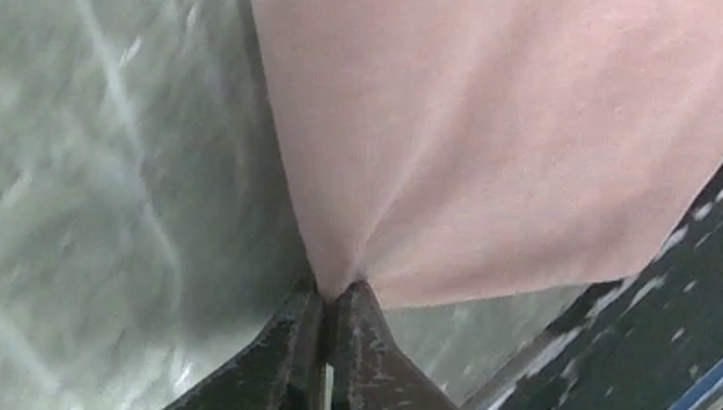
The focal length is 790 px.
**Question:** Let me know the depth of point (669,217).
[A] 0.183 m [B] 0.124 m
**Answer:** [A]

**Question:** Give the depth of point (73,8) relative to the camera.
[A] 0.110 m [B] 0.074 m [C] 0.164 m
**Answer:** [A]

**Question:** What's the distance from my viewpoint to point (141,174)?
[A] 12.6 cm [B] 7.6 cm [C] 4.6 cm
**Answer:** [A]

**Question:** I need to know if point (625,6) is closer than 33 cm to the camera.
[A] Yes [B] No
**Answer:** [A]

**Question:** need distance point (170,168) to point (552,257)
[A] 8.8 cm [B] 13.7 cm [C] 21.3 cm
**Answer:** [A]

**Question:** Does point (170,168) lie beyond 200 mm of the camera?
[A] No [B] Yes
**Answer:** [A]

